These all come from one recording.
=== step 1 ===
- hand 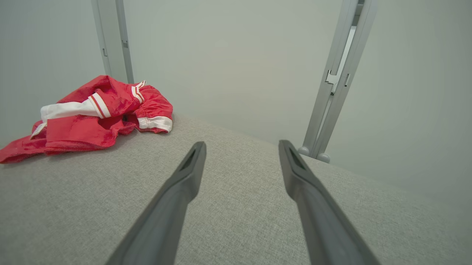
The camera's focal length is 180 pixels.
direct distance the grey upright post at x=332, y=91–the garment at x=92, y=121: 591 mm
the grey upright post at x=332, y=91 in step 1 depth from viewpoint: 537 mm
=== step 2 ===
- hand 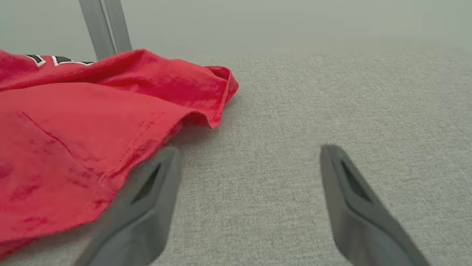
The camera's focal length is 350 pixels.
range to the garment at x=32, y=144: 221 mm
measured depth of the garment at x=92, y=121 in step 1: 313 mm
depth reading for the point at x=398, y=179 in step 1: 518 mm
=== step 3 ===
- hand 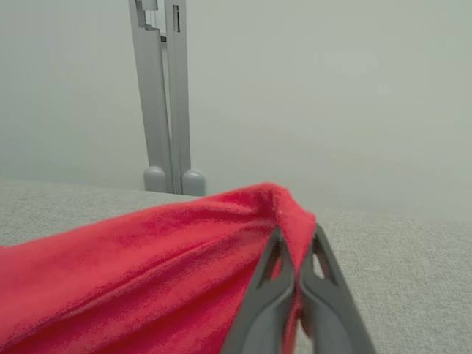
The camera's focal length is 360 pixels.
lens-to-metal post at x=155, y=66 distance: 586 mm
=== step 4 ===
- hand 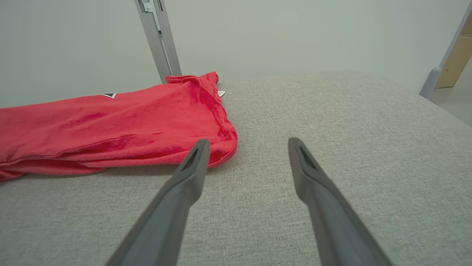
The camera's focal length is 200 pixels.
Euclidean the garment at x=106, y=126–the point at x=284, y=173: 195 mm
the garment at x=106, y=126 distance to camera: 215 mm
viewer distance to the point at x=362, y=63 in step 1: 475 mm
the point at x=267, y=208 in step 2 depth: 218 mm
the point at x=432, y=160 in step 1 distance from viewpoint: 460 mm
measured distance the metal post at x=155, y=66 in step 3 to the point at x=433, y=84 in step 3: 425 mm
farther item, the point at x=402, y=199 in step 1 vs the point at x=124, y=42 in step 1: The point at x=124, y=42 in step 1
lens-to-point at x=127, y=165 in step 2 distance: 207 mm
